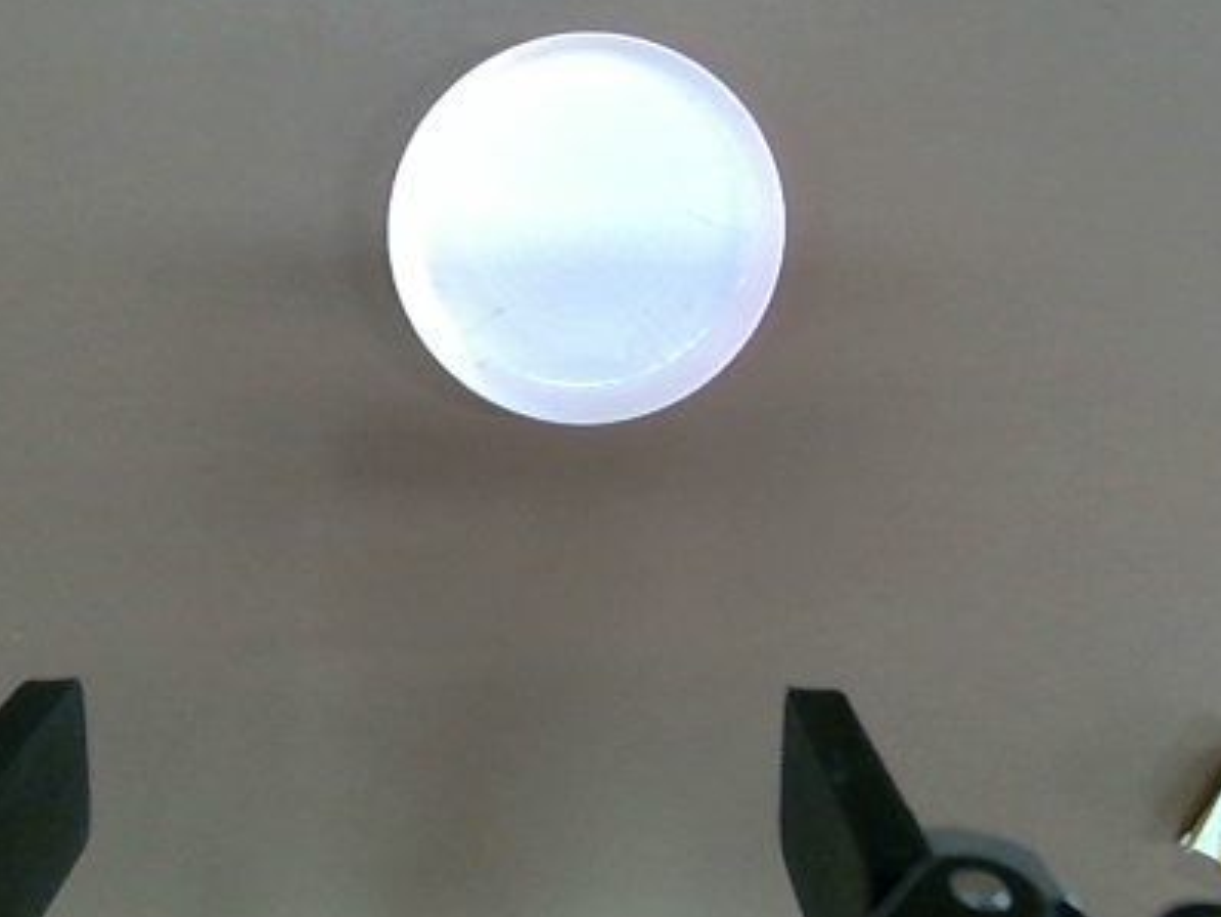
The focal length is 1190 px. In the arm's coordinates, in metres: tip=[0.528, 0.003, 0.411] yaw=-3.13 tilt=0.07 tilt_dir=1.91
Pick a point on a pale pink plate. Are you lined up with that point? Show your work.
Pale pink plate: at (587, 228)
Going straight down, the gripper lands at: (473, 256)
Gap right in the picture: about 0.054 m
Gap up in the picture: about 0.012 m
Picture right, in the arm's axes = (cos(yaw), sin(yaw)) = (cos(-3.13), sin(-3.13)) = (-1.000, -0.012)
Picture up, in the arm's axes = (-sin(yaw), cos(yaw)) = (0.012, -1.000)
Move = gap right * picture right + gap up * picture up = 0.054 * (-1.000, -0.012) + 0.012 * (0.012, -1.000) = (-0.054, -0.013) m
New position = tip + move = (0.528, 0.003) + (-0.054, -0.013) = (0.474, -0.010) m
Length of the move = sqrt((-0.054)^2 + (-0.013)^2) = 0.056 m
Lined up (within 0.02 m)? 0.056 >= 0.02, so no
